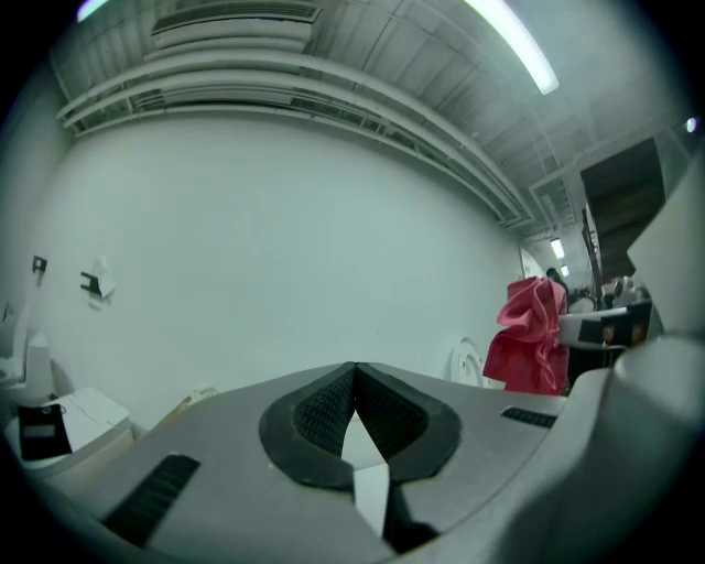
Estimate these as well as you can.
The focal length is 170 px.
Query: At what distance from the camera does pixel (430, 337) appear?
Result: 106 centimetres
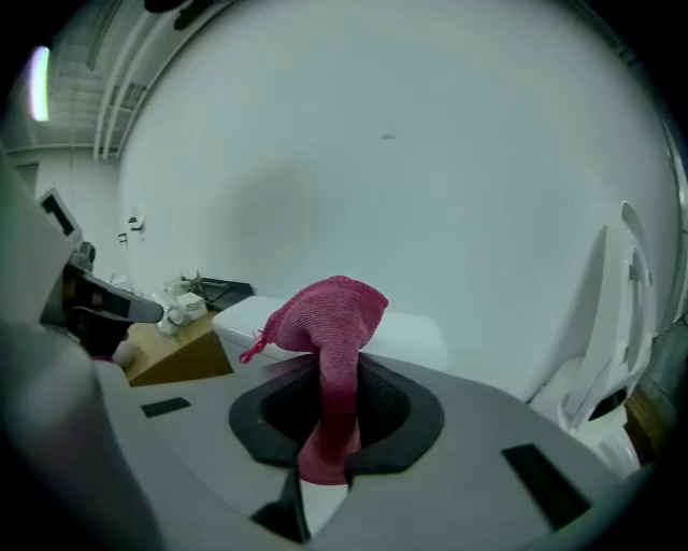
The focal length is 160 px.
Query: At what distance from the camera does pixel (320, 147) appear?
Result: 31 centimetres
